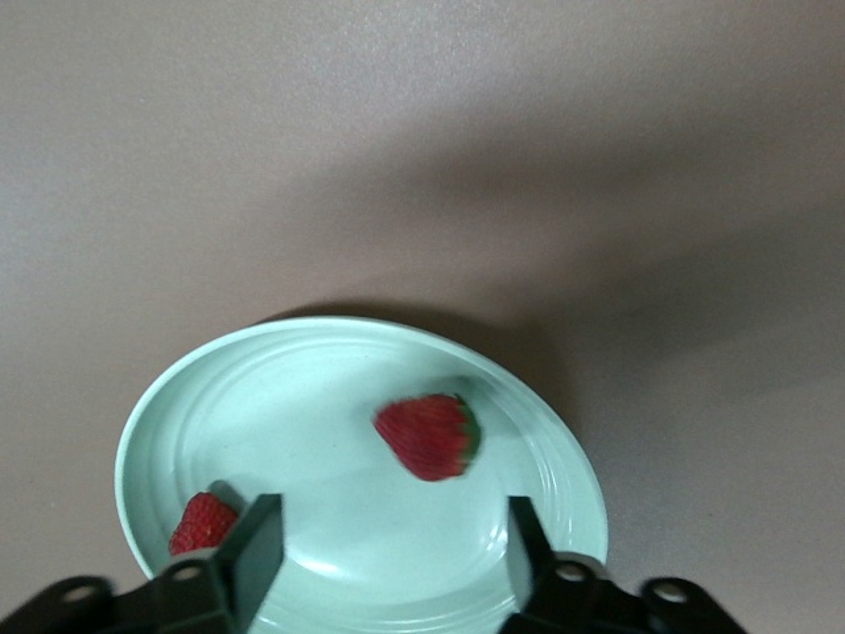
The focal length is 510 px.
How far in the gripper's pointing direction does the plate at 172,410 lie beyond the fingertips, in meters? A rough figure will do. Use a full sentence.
Along where the gripper points, the separation between its tips and the plate at 172,410 is 0.04 m.
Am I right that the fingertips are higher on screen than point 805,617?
Yes.
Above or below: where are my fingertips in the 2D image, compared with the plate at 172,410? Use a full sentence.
The fingertips appear below the plate at 172,410 in the 2D image.
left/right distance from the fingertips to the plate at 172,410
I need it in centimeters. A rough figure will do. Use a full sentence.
The left/right gap between the gripper fingers and the plate at 172,410 measures 9 cm to the left.
